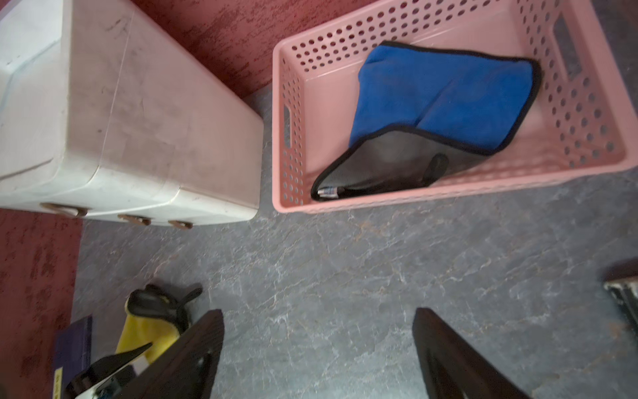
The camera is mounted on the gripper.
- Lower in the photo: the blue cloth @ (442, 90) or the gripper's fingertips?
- the gripper's fingertips
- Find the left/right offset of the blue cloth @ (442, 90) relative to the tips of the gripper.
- right: 17.4cm
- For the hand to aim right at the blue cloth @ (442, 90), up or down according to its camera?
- up
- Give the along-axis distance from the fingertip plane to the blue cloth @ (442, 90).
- 28.0cm
